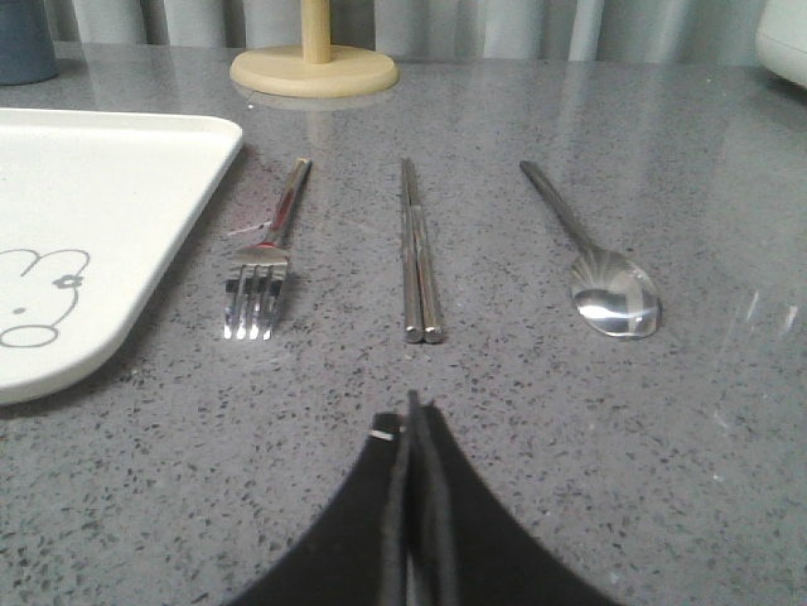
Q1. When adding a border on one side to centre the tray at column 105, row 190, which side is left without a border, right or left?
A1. right

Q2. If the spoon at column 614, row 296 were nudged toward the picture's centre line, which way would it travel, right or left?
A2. left

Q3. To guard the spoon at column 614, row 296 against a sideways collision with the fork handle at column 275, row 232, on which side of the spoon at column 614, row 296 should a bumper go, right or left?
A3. left

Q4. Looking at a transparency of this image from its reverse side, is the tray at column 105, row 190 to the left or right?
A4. right

